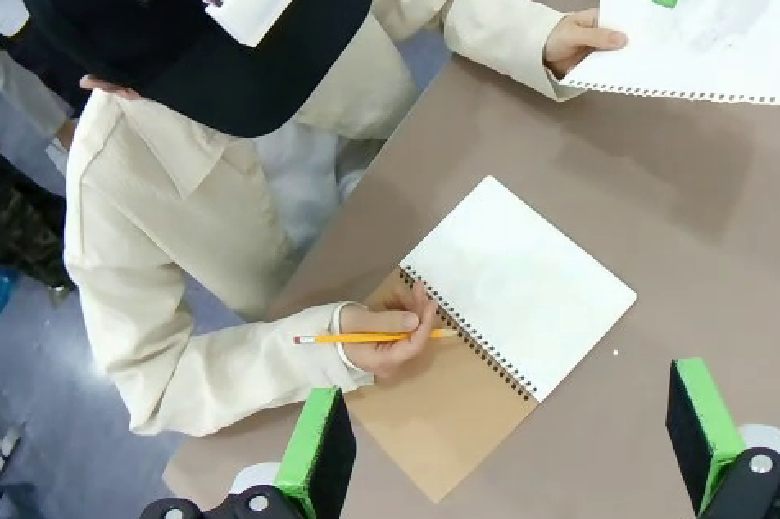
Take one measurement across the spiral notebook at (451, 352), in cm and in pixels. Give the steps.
Physical size ≈ 28.0 cm
Edges: (371, 432), (566, 238)
Size in the image = sqrt((566 - 371)^2 + (432 - 238)^2) = 275 px
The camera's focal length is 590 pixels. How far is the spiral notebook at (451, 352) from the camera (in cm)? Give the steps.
Distance from the camera = focal length * physical size / size in the image = 590 * 28.0 / 275 = 60.1 cm
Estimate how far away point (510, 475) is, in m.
0.519
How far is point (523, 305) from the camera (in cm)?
58.2
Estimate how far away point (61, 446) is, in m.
1.584
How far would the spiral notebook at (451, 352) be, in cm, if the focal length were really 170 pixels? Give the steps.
Distance from the camera = focal length * physical size / size in the image = 170 * 28.0 / 275 = 17.3 cm
